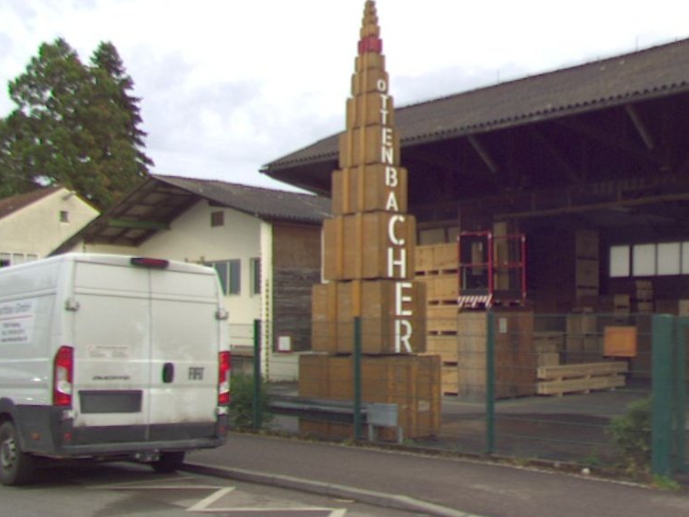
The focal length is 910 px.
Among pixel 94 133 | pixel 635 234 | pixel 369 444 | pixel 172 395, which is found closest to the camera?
pixel 172 395

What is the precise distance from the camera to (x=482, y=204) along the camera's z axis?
72.3 feet

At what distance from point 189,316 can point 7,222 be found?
4508 cm

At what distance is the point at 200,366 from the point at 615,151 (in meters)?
11.9

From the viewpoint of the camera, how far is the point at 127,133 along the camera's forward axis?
7694 centimetres

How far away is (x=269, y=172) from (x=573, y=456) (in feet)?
47.1

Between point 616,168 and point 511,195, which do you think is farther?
point 511,195

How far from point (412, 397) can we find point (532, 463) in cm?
334

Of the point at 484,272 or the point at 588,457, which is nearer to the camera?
the point at 588,457

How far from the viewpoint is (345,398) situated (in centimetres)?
1334

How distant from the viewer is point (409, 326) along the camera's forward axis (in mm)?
13521

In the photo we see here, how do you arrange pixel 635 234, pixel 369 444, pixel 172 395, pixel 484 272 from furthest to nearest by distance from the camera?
pixel 635 234
pixel 484 272
pixel 369 444
pixel 172 395

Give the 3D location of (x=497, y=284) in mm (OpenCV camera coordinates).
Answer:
(3401, 556, 19919)

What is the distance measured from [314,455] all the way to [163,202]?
79.5 feet

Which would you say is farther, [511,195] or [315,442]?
[511,195]

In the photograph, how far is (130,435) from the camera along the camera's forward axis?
1034cm

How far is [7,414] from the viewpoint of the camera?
11.3m

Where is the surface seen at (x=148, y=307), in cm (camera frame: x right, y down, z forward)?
(-213, 55, 1065)

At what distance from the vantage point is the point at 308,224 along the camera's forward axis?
28.6 meters

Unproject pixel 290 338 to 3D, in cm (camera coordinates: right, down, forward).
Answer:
(-79, 118, 1398)

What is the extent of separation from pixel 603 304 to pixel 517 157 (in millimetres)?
7533

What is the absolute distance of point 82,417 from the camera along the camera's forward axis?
10091 mm

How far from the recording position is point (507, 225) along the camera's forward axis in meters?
21.2
